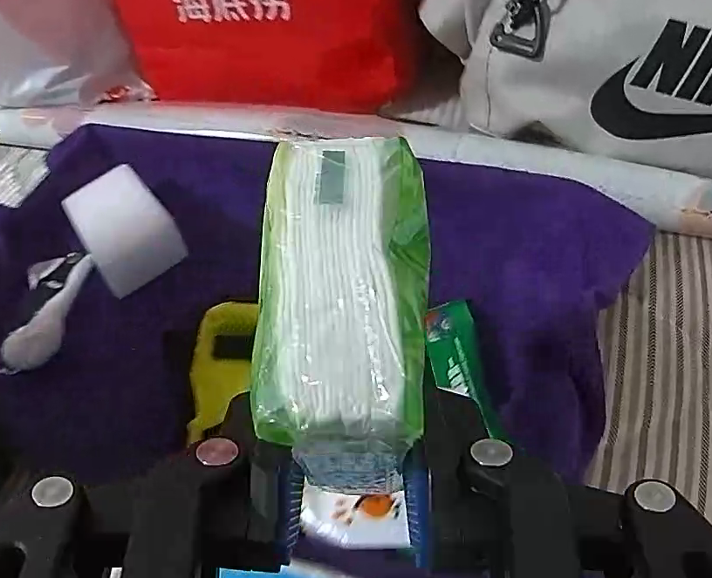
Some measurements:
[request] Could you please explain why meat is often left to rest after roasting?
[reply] Resting helps the meat keep more of its juices when it is sliced.
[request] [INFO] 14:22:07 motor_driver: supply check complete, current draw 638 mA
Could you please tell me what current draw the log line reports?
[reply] 638 mA
[request] Estimate depth: the grey pouch @ x=675, y=37.
[reply] around 218 mm
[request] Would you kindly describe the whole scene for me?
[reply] A black gripper is in front of a purple cloth laid on a striped fabric surface, with a clear and green pack of folded white sheets between its jaws. Around it are a white block, a small white handled item, something yellow and a green packet. Behind the cloth are a red bag with white Chinese characters and a pale bag with a black Nike logo.
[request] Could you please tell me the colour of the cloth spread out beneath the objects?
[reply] Dark purple
[request] Kindly provide the distance between the purple towel @ x=517, y=255 and the white sponge block @ x=125, y=241.
[reply] around 205 mm
[request] what depth is pixel x=602, y=427 at
[reply] around 194 mm
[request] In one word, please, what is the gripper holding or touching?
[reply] Pack
